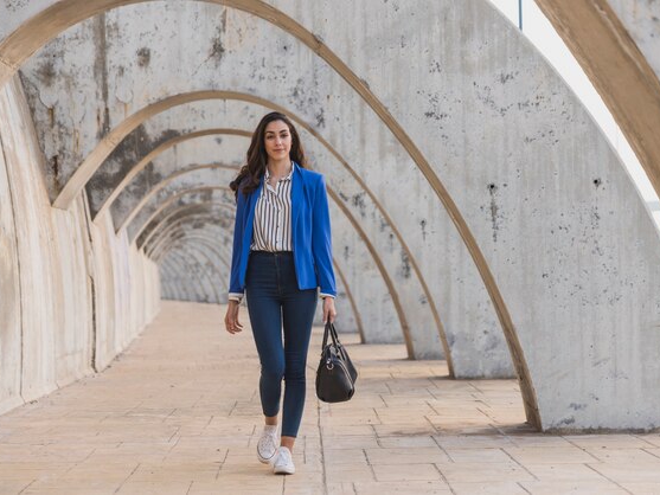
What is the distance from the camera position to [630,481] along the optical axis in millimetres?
5683

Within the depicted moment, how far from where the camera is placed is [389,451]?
683 cm

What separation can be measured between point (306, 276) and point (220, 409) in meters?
3.69

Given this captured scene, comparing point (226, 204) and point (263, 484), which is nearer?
point (263, 484)

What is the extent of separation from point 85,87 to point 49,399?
3654 mm

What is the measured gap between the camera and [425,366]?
564 inches

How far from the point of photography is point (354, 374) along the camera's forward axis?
5940 mm

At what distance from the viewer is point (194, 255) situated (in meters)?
53.6

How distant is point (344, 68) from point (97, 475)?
11.9 feet

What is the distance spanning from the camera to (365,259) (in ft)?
69.7

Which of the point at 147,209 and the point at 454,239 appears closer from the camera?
the point at 454,239

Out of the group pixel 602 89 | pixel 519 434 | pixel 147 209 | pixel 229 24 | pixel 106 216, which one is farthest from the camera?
pixel 147 209

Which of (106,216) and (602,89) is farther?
(106,216)

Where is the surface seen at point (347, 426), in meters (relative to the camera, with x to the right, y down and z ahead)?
(0.12, 1.23, 8.08)

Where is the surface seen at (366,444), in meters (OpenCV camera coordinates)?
(0.22, 1.19, 7.15)

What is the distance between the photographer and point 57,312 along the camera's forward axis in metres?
13.1

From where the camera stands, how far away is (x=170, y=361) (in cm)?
1631

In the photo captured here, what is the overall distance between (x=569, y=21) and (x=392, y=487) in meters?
2.38

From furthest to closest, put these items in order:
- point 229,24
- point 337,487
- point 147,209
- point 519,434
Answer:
1. point 147,209
2. point 229,24
3. point 519,434
4. point 337,487

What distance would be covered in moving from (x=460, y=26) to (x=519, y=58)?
18.7 inches

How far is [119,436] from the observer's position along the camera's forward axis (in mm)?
7817

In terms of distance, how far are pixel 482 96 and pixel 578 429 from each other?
2318 millimetres

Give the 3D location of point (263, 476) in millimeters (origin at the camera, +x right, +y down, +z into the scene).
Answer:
(-334, 1155, 5953)
